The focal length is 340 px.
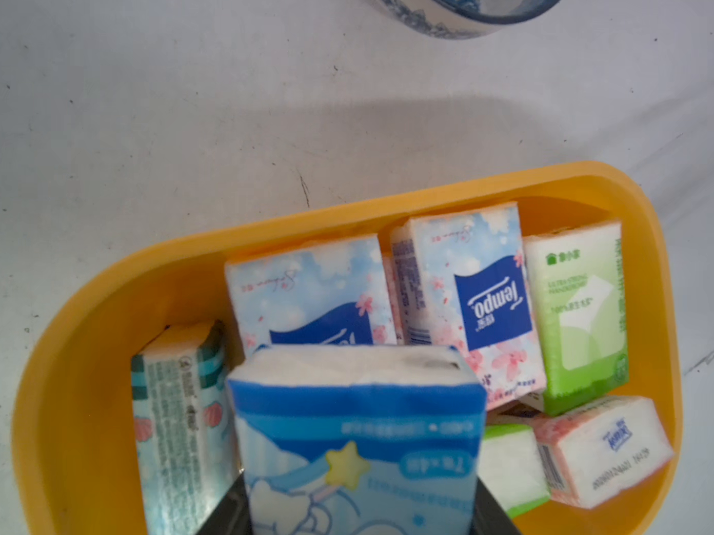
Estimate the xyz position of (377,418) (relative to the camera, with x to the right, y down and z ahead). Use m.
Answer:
(0.004, 0.027, 0.066)

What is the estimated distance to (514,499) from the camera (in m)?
0.129

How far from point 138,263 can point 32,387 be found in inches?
1.44

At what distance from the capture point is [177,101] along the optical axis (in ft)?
0.462

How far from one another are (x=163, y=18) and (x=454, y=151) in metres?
0.143

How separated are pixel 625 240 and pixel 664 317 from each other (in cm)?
3.6

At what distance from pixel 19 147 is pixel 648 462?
0.267 meters

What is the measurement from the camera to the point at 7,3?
12.1 centimetres

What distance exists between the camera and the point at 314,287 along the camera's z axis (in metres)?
0.110

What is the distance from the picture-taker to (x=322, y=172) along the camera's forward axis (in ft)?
0.534

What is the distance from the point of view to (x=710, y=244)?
0.270 meters

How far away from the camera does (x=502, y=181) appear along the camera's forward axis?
0.124 meters

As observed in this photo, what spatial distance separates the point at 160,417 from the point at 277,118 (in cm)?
12.0

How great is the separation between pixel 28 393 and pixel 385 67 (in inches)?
6.98

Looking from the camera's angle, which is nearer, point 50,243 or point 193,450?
point 193,450

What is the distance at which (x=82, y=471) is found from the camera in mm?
95

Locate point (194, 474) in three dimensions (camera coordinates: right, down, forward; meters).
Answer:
(-0.048, 0.058, 0.100)

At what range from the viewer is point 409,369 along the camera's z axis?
7.1 centimetres

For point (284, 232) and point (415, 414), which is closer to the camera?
point (415, 414)

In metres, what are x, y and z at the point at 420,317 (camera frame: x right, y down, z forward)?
(0.024, 0.018, 0.131)

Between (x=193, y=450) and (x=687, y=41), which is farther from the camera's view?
(x=687, y=41)

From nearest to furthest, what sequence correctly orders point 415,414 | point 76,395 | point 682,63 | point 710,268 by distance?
point 415,414 → point 76,395 → point 682,63 → point 710,268

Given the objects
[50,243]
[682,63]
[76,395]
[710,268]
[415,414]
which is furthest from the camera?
[710,268]
